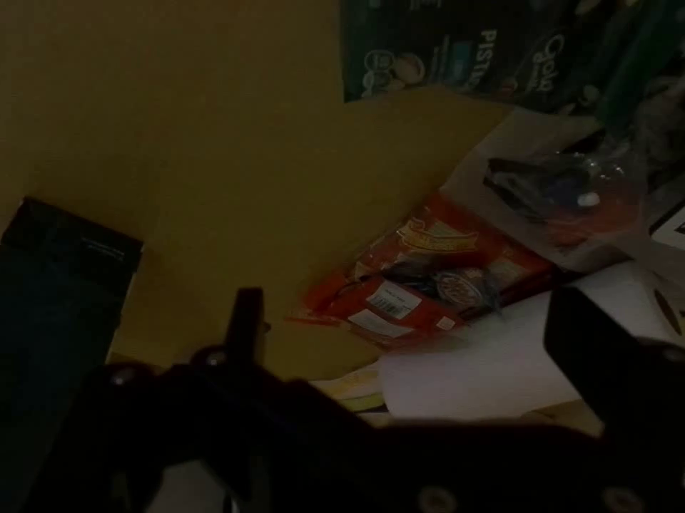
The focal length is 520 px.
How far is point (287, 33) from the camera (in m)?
0.319
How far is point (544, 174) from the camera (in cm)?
35.9
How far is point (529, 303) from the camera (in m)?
0.485
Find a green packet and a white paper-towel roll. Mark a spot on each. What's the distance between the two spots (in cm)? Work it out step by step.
Green packet: pixel (551, 55), depth: about 29.4 cm
White paper-towel roll: pixel (487, 376), depth: about 51.2 cm
Difference in the image plane: about 23.3 cm
Depth difference = 51.2 - 29.4 = 21.8 cm
Distance = sqrt(difference in the image plane^2 + depth difference^2) = sqrt(23.3^2 + 21.8^2) = 31.9 cm
